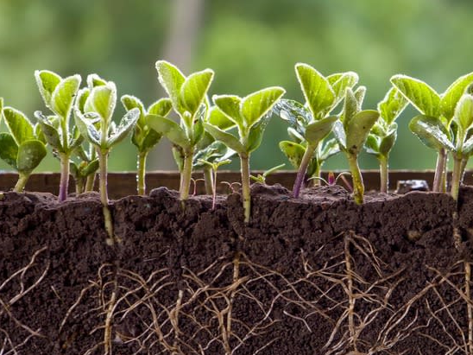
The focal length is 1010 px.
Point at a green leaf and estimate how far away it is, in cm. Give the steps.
Location: (315, 90)
Opposite edges: (301, 63), (327, 113)
Size in the image = sqrt((327 - 301)**2 + (113 - 63)**2) = 56 px
Actual size ~ 2.2 cm
Depth = focal length * actual size / size in the image = 1010 * 2.2 / 56 = 39.7 cm
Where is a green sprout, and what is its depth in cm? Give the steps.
Location: (102, 129)
Opposite edges: (98, 76), (110, 244)
Size in the image = sqrt((110 - 98)**2 + (244 - 76)**2) = 168 px
Actual size ~ 6.4 cm
Depth = focal length * actual size / size in the image = 1010 * 6.4 / 168 = 38.5 cm
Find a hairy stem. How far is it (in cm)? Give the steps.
Location: (245, 187)
Opposite edges: (243, 155), (247, 223)
Size in the image = sqrt((247 - 243)**2 + (223 - 155)**2) = 68 px
Actual size ~ 2.6 cm
Depth = focal length * actual size / size in the image = 1010 * 2.6 / 68 = 38.6 cm
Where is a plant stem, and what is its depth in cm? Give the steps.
Location: (105, 196)
Opposite edges: (99, 148), (110, 244)
Size in the image = sqrt((110 - 99)**2 + (244 - 148)**2) = 97 px
Actual size ~ 3.7 cm
Depth = focal length * actual size / size in the image = 1010 * 3.7 / 97 = 38.5 cm
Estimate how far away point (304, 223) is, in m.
0.39
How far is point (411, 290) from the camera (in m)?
0.39
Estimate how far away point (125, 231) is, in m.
0.39
